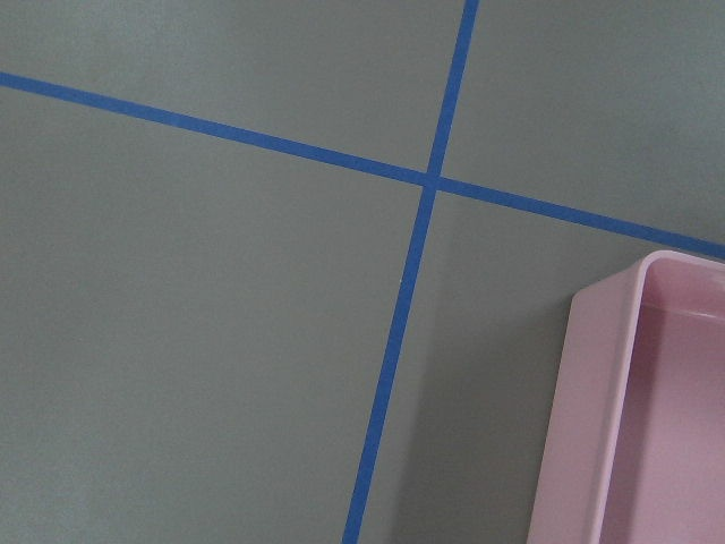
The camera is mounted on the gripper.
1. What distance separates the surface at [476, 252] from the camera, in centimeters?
Approx. 37.3cm
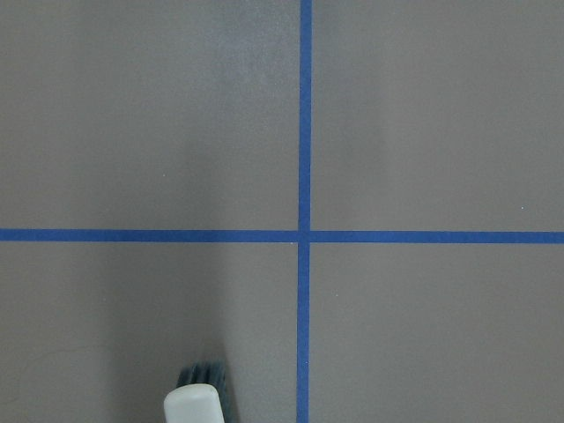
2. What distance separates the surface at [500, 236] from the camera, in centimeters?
Approx. 34.1cm
